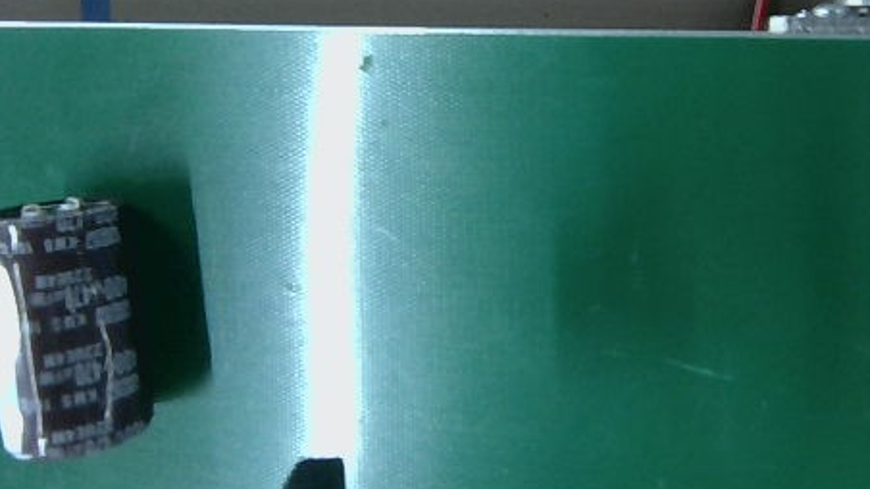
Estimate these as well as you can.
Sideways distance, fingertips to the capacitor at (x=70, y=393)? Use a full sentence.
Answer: Taken left-right from the claw, the capacitor at (x=70, y=393) is located 11.6 cm left.
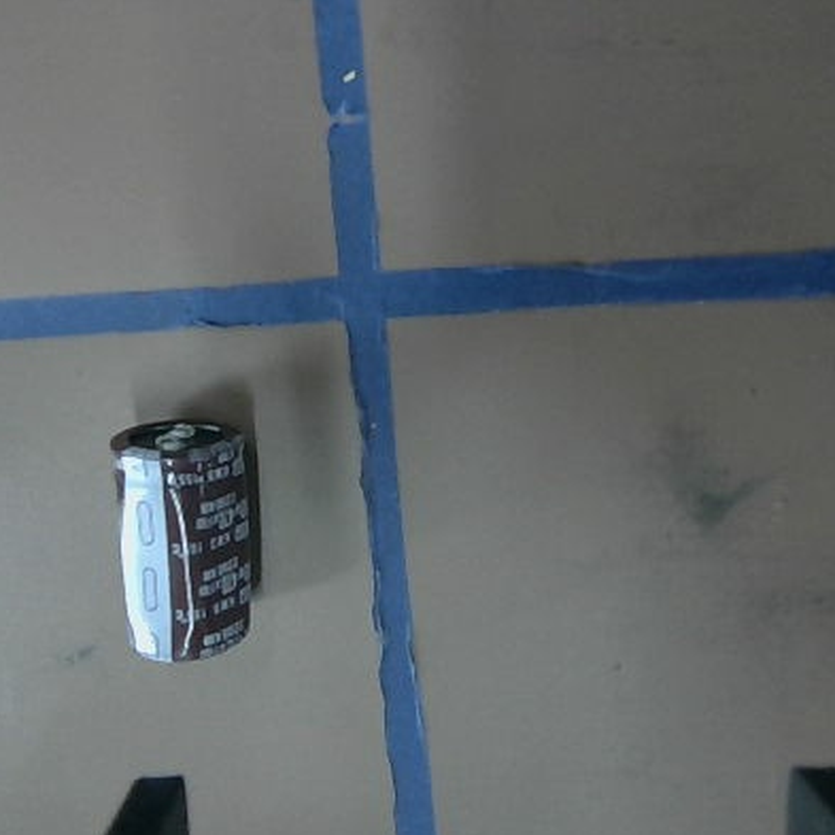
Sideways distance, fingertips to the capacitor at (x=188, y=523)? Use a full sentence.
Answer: Taken left-right from the claw, the capacitor at (x=188, y=523) is located 6.0 cm left.
